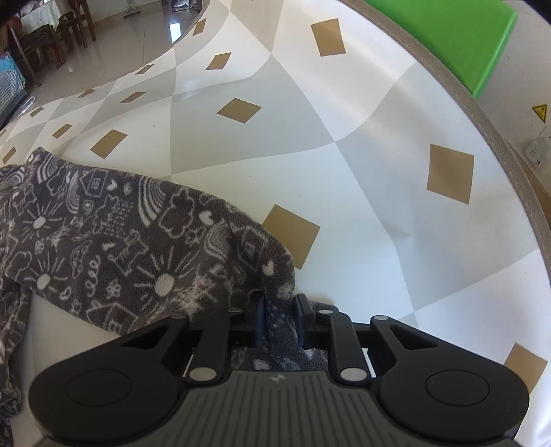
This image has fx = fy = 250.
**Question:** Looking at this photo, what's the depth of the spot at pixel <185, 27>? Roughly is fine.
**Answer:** 45 centimetres

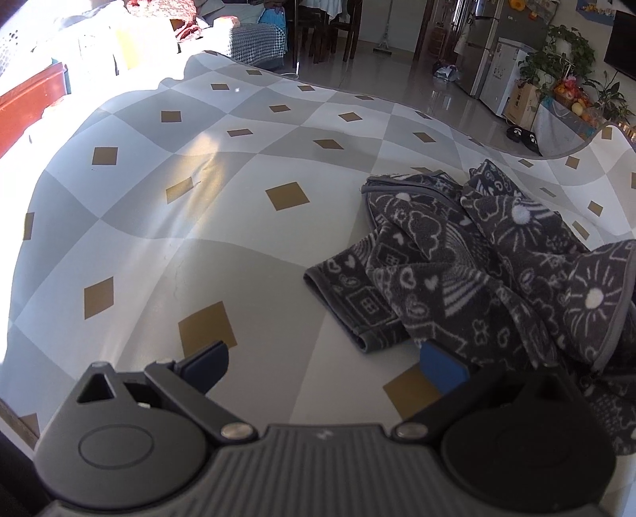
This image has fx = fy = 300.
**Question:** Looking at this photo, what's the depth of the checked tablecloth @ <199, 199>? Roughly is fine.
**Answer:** 34 centimetres

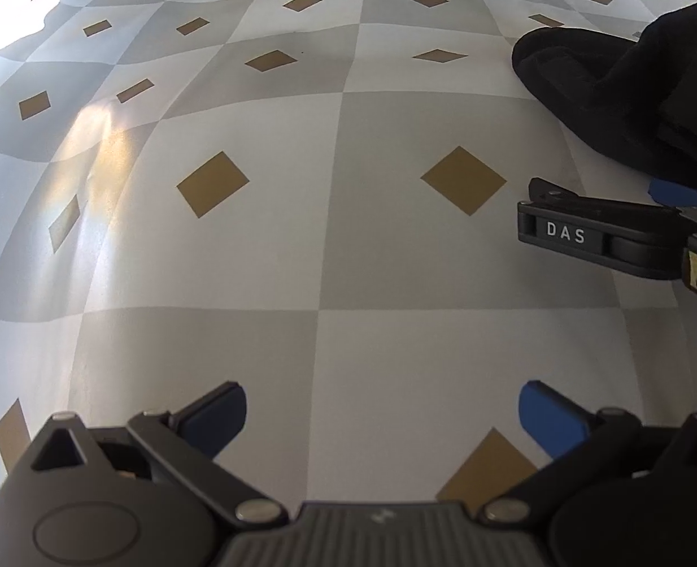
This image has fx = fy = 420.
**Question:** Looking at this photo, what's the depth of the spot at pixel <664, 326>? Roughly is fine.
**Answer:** 19 centimetres

